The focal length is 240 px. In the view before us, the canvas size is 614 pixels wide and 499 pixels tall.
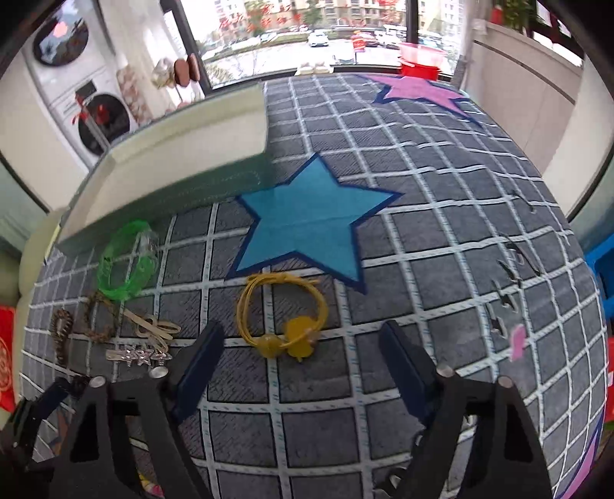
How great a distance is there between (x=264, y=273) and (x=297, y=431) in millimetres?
94

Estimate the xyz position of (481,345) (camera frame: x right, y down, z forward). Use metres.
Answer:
(0.106, 0.049, 0.102)

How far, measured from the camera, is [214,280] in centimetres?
14.9

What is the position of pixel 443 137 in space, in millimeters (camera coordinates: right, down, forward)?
(155, -135, 196)

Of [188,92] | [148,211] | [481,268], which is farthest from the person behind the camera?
[188,92]

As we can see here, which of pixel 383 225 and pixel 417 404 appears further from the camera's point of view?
pixel 383 225

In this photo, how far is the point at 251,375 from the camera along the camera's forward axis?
116 mm

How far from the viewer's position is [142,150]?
11.09 inches

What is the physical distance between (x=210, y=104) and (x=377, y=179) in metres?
0.266

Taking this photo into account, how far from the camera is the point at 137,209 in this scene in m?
0.167

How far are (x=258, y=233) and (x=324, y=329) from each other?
0.080 meters

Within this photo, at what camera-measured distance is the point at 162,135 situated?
27.9 centimetres

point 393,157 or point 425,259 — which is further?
point 393,157

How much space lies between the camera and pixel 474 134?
0.200m

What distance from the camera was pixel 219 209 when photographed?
18.1 centimetres

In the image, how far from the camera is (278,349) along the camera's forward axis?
0.383ft

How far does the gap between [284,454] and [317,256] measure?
0.388ft
